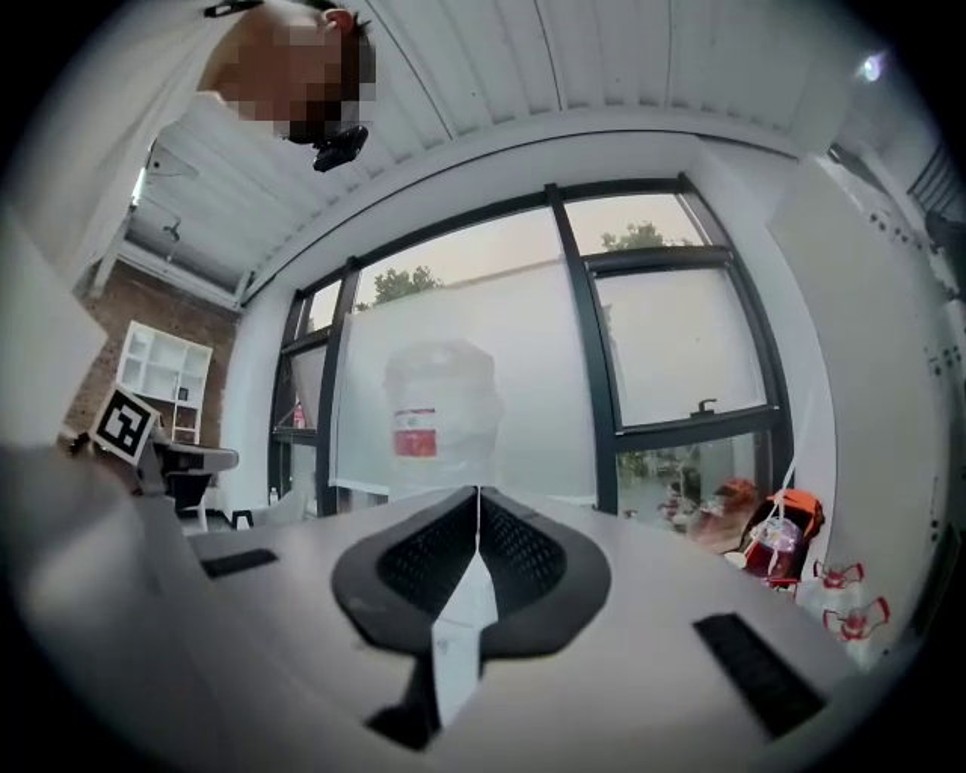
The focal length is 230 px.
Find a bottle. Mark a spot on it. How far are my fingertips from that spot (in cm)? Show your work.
Where the fingertips would meet: pixel (470, 487), depth ≈ 10.7 cm
Bottle: pixel (439, 406), depth ≈ 46.5 cm
Ahead = object depth - fingertip depth = 46.5 - 10.7 = 35.8 cm
Right of the fingertips ≈ -8.5 cm
Down from the fingertips ≈ 0.3 cm
Total distance = sqrt(ahead^2 + right^2 + down^2) = sqrt(35.8^2 + (-8.5)^2 + 0.3^2) = 36.8 cm
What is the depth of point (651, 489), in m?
0.845
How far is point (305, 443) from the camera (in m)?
1.453
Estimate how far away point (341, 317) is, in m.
1.576
